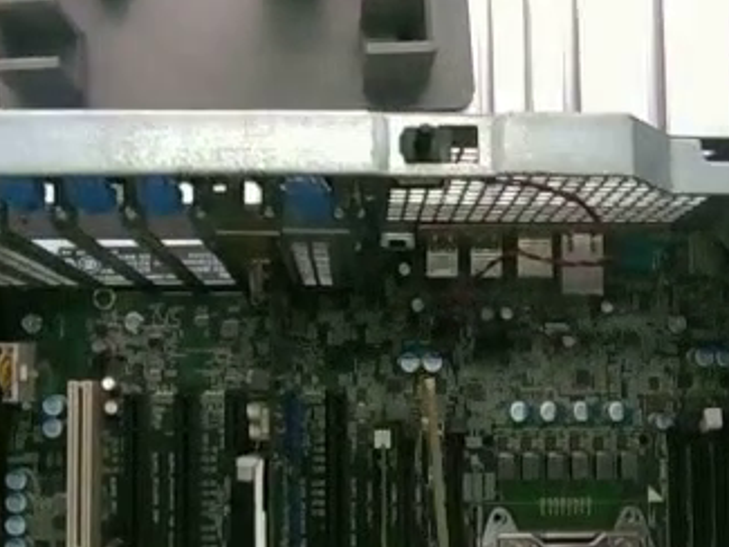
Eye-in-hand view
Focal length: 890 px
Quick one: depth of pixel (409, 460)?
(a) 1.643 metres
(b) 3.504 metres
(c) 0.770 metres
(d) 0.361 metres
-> d
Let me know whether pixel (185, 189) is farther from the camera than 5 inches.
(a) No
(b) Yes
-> b
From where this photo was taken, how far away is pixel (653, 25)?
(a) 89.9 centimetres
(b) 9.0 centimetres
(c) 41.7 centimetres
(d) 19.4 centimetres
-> c
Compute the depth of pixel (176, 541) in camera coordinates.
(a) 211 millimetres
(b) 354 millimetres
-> b
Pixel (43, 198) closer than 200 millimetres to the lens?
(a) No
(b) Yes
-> a
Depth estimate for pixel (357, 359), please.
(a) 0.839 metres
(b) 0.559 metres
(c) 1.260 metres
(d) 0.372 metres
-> d
